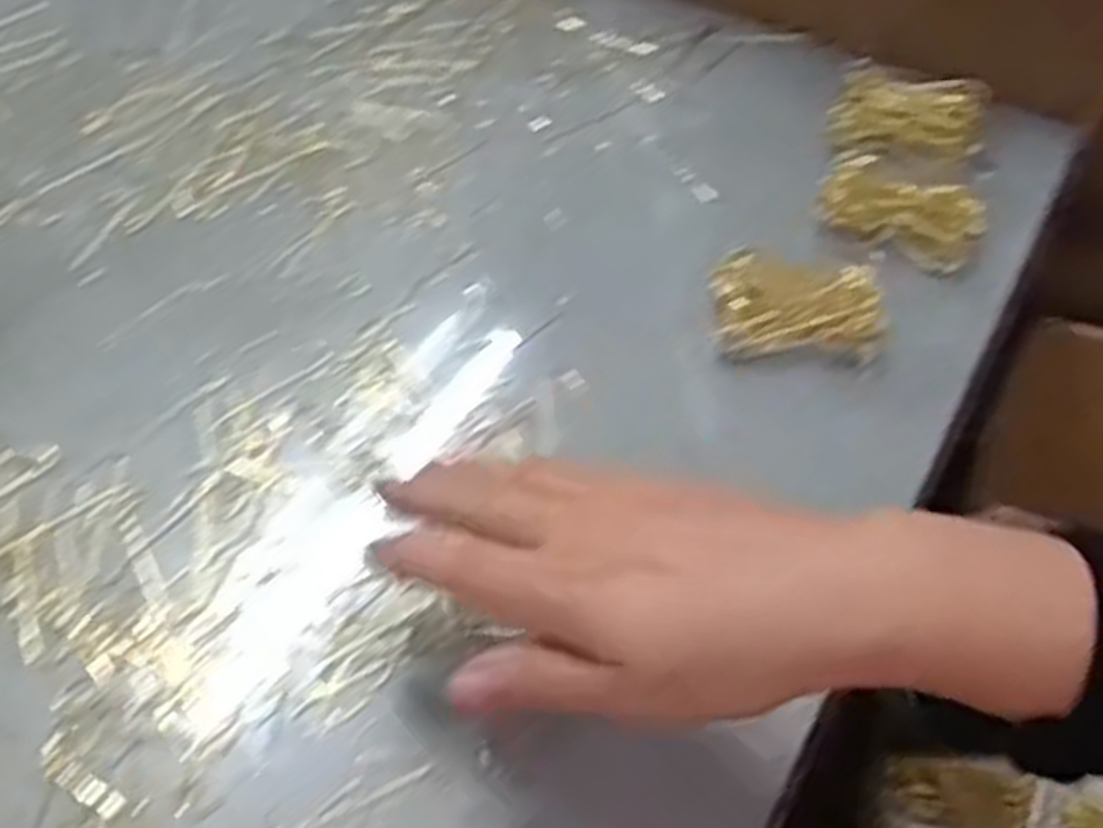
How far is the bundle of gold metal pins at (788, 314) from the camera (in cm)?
55.6
